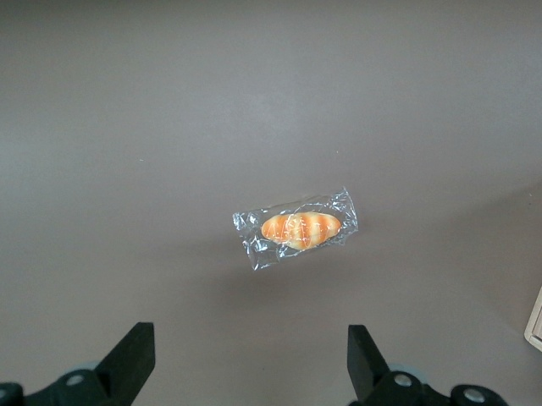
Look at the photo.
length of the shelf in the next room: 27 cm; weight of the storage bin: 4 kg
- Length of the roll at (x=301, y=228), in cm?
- 13.1 cm
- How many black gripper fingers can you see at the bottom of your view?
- I can see two black gripper fingers.
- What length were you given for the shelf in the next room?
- 27 cm
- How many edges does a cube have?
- twelve
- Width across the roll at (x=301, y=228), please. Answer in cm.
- 6.3 cm
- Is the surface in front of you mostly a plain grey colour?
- Yes, the surface is mostly plain grey.
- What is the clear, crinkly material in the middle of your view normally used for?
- wrapping or packaging things
